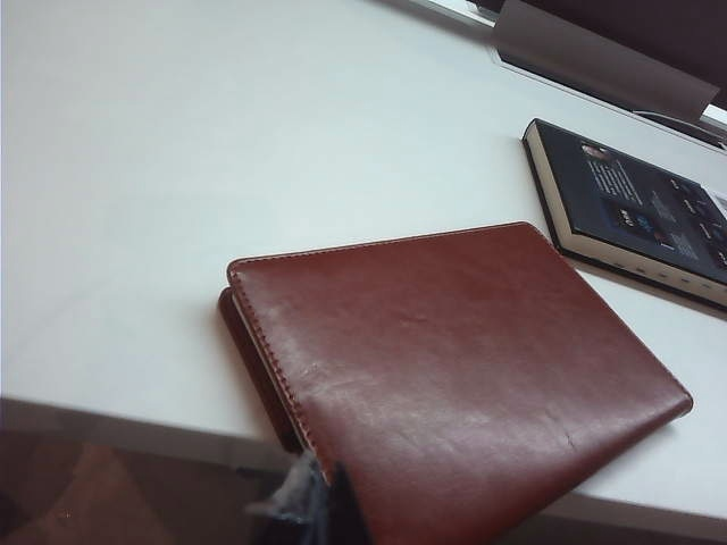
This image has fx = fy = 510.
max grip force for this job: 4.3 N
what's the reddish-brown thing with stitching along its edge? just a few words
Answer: a leather-look folder or notebook
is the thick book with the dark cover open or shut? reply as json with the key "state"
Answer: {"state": "shut"}
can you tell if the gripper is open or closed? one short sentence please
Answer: i can't tell, since only a dark, blurry bit shows at the bottom edge.
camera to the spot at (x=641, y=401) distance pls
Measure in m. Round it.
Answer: 0.27
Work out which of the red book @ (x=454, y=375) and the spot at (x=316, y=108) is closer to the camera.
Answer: red book @ (x=454, y=375)
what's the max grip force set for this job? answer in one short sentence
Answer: the max grip force is set to 4.3 N.
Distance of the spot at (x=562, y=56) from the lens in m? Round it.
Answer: 0.74
